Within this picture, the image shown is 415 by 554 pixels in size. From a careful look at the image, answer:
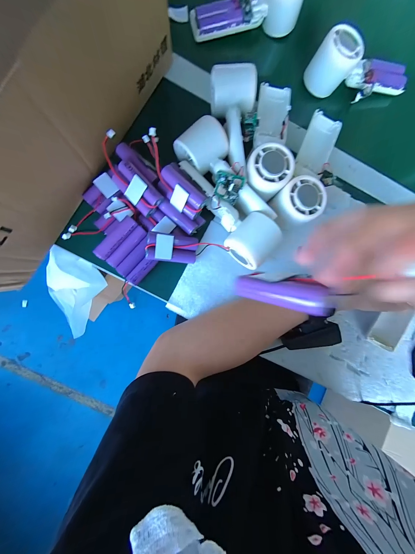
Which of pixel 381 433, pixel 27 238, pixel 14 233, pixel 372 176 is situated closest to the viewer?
pixel 14 233

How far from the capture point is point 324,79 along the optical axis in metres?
0.300

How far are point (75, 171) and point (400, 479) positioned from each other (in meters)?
0.456

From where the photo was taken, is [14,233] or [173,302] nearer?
[14,233]

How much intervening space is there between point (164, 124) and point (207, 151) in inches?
5.91

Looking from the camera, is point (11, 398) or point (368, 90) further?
point (11, 398)

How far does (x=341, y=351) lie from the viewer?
0.298 m

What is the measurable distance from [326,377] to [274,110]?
0.392 m

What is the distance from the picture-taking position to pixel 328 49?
278mm

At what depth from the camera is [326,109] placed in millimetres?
367

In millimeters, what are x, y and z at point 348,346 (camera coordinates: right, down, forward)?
(211, 104, 300)

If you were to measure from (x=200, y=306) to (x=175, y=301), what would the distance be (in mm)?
38

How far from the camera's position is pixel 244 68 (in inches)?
10.14

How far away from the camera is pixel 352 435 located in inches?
8.88

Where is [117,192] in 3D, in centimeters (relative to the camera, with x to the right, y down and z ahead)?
(-12.1, -11.4, 27.0)

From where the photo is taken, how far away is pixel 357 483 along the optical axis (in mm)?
193

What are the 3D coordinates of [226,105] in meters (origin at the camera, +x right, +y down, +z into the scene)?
(0.025, -0.232, 0.273)

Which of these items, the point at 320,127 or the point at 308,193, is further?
the point at 320,127

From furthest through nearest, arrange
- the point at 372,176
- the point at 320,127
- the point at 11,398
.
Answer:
the point at 11,398
the point at 372,176
the point at 320,127

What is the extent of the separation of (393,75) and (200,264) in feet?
1.405

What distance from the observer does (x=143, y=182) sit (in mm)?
248

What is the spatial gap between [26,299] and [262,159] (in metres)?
1.180

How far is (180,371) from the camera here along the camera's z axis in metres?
0.213
